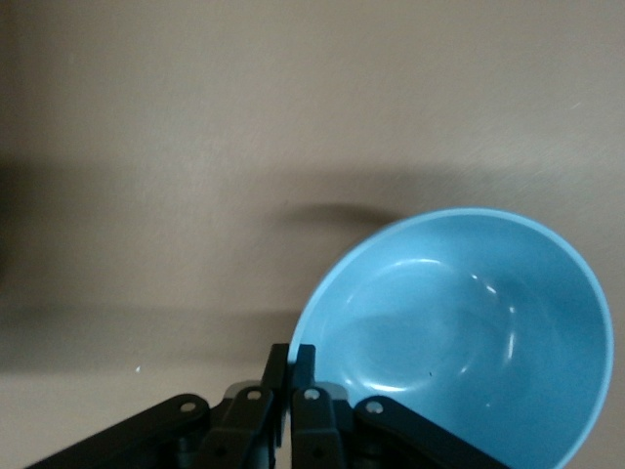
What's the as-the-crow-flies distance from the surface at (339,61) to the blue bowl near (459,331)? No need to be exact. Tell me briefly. Roughly 15 centimetres in a straight line.
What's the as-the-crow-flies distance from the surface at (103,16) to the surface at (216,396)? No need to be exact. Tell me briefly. Roughly 21 centimetres in a straight line.
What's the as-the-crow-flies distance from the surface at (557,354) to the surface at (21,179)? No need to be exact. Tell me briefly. Roughly 27 centimetres in a straight line.
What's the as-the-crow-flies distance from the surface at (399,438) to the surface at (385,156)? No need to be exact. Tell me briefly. Roughly 14 centimetres in a straight line.
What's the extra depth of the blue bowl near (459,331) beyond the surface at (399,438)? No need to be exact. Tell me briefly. About 10 centimetres further away.
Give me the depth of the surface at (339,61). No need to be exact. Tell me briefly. Around 19 centimetres.
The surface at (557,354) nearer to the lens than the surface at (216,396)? Yes.
